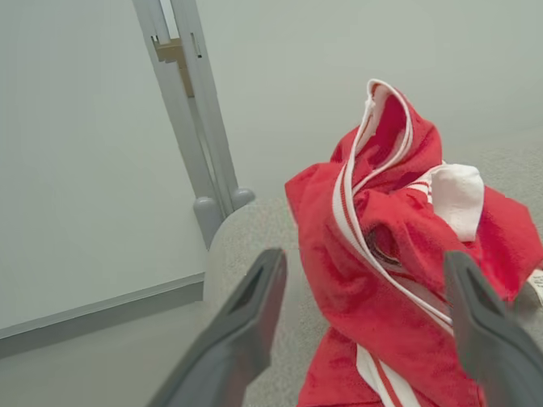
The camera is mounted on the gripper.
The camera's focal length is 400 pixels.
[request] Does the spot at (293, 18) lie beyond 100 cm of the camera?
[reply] no
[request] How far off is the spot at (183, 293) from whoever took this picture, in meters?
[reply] Close to 0.87 m.
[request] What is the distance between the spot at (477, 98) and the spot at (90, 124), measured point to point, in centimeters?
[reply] Around 71 cm.
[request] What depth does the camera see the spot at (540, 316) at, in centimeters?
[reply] About 22 cm.
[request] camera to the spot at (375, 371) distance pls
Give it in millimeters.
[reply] I'd say 202 mm.
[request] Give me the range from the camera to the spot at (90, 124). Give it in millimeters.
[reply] I'd say 670 mm.
